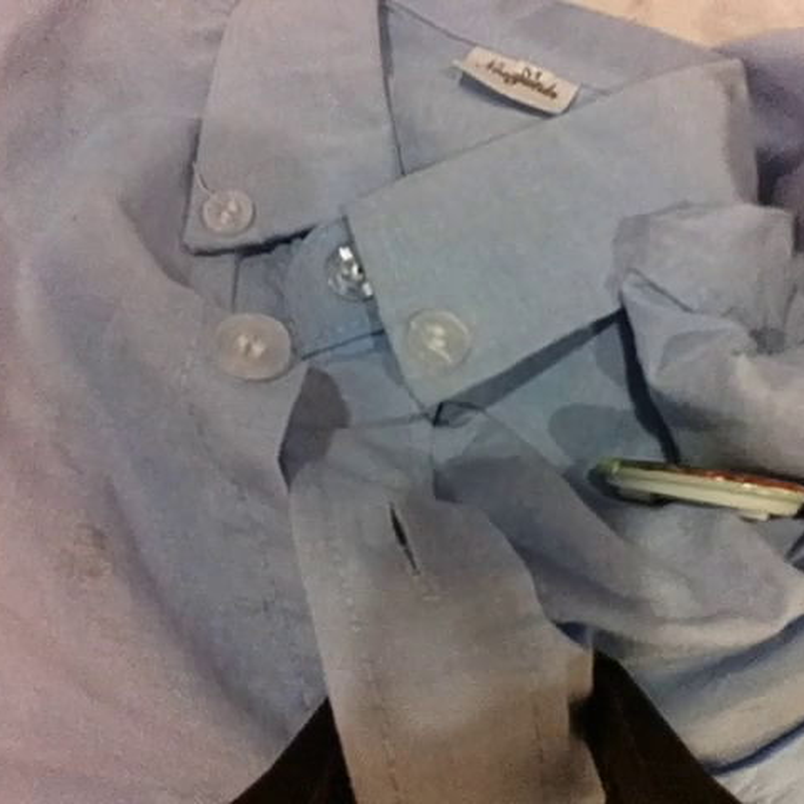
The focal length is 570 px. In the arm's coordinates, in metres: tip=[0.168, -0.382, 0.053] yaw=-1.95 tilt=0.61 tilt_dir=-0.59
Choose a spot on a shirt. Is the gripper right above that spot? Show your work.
Shirt: at (233, 518)
Going straight down, the gripper lands at: (486, 690)
Error right in the picture ≈ -0.050 m
Error up in the picture ≈ 0.029 m
Picture right, in the arm's axes = (cos(yaw), sin(yaw)) = (cos(-1.95), sin(-1.95)) = (-0.370, -0.929)
Picture up, in the arm's axes = (-sin(yaw), cos(yaw)) = (0.929, -0.370)
Move = error right × picture right + error up × picture up = -0.050 × (-0.370, -0.929) + 0.029 × (0.929, -0.370) = (0.045, 0.036) m
Goal = tip + move = (0.168, -0.382) + (0.045, 0.036) = (0.213, -0.346) m
Distance to move = √(0.045² + 0.036²) = 0.058 m
Lined up (within 0.02 m)? 0.058 ≥ 0.02, so no
